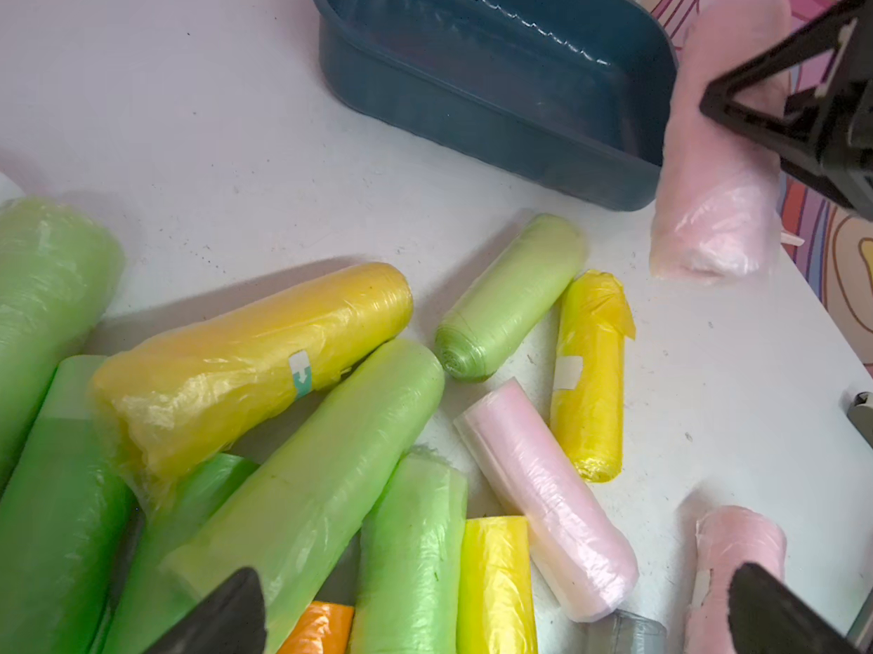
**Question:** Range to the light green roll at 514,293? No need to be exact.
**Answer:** Approximately 0.32 meters.

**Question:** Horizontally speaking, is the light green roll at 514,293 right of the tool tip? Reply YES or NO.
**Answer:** YES

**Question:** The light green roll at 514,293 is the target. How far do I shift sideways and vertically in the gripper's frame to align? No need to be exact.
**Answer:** Right: 0.02 meters; down: 0.04 meters.

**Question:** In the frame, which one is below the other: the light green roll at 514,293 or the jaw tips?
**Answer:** The jaw tips.

